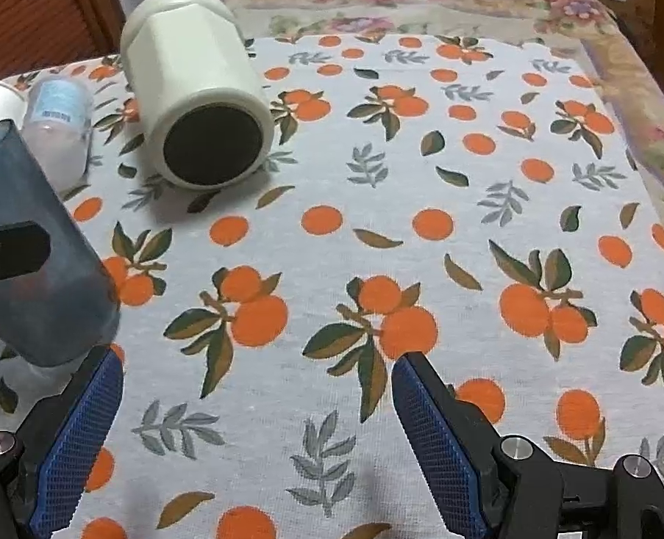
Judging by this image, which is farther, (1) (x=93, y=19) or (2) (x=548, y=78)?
(1) (x=93, y=19)

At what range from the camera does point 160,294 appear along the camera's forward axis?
0.688 feet

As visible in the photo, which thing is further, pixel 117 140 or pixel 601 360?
pixel 117 140

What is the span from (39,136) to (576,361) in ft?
1.055

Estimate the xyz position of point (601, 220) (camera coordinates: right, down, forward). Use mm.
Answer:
(149, -23, 216)

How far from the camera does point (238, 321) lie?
0.198 meters

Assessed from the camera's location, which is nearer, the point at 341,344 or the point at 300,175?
the point at 341,344

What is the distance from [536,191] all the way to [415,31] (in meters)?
0.899

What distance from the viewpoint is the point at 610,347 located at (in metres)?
0.172

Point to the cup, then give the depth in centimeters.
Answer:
[76,305], 16.8 centimeters

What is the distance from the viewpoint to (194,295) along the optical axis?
209mm

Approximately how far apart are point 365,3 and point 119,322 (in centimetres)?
119.8

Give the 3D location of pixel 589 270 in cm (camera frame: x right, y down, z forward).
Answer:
(12.8, 0.3, 19.8)

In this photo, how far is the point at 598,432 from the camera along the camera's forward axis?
15.1cm

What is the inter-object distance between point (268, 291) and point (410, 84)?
0.649ft

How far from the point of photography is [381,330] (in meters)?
0.191

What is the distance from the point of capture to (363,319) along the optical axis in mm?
194

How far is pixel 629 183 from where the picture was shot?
230 mm
